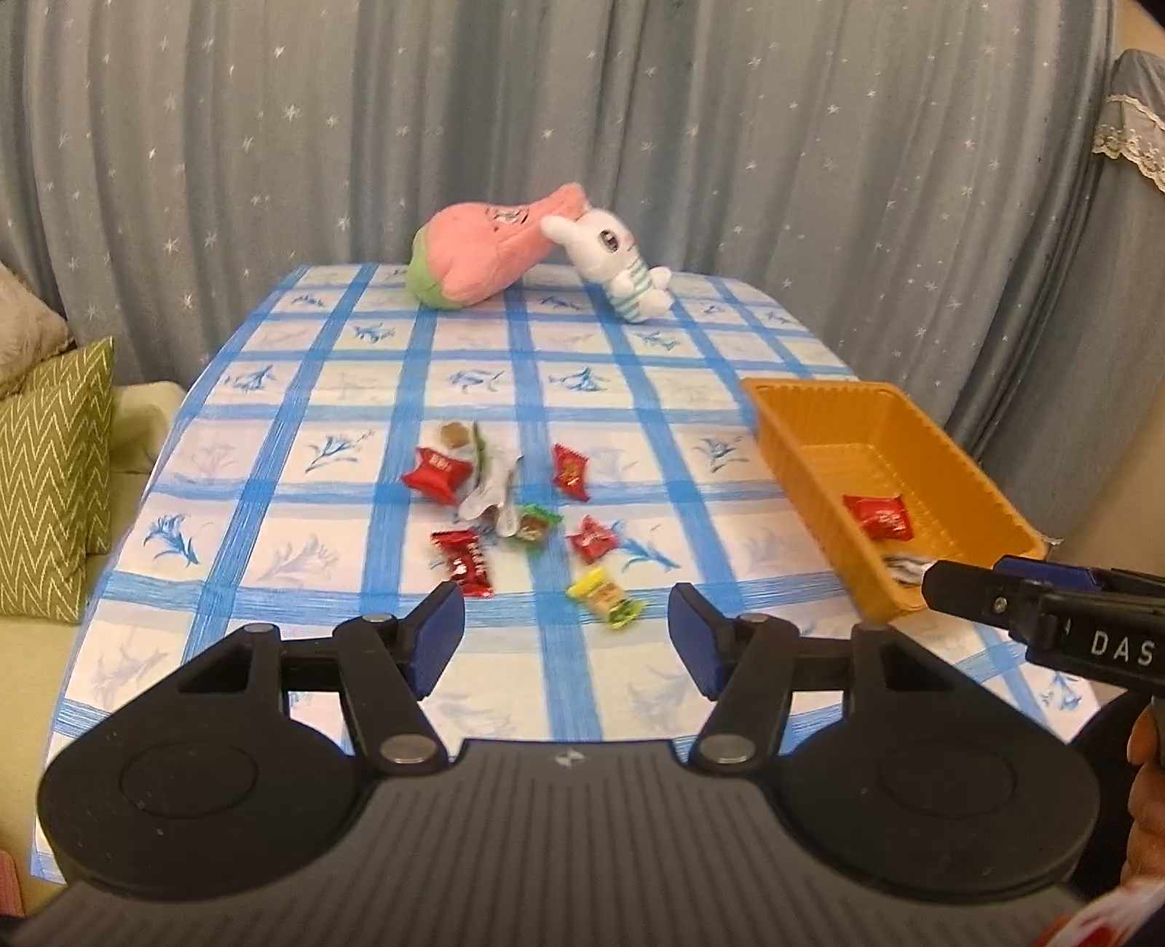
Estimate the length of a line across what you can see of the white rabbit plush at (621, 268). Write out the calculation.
Real span ≈ 15.6 cm
Opposite edges: (575, 220), (663, 312)
Span in pixels = √((663 − 575)² + (312 − 220)²) = 127 px
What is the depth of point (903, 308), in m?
1.062
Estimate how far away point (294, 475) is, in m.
0.404
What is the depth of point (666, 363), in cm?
60.8
